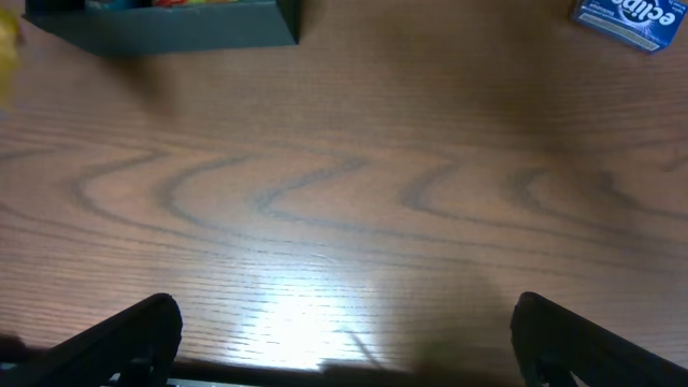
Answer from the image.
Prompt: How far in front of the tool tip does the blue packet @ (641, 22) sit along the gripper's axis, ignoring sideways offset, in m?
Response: 0.246 metres

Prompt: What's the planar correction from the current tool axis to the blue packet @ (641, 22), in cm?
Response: right: 24.4 centimetres / up: 8.0 centimetres

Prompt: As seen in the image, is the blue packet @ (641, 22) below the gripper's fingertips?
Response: no

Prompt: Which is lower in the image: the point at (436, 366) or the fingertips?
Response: the point at (436, 366)

